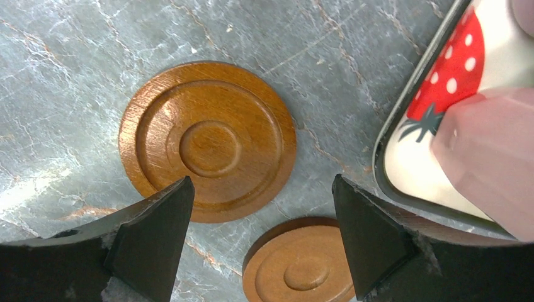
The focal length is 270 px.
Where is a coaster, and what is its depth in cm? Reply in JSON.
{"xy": [206, 130], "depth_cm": 17.0}
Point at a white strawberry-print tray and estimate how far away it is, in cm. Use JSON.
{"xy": [483, 61], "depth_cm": 17.8}
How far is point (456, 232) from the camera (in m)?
0.074
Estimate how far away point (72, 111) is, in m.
0.162
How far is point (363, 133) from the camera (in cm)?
19.2
